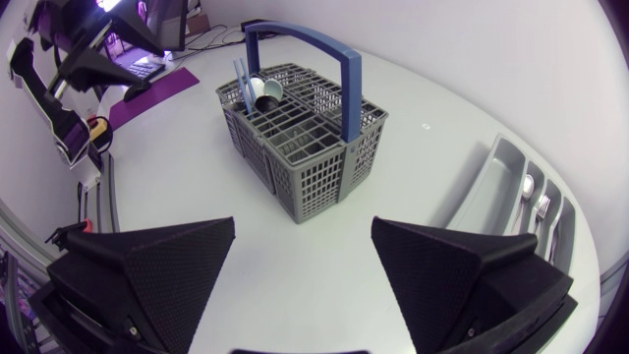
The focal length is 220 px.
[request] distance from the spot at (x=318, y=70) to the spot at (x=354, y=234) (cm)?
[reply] 51.1
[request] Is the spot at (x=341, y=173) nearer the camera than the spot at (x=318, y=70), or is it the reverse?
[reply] spot at (x=341, y=173)
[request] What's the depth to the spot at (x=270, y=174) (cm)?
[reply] 28.6
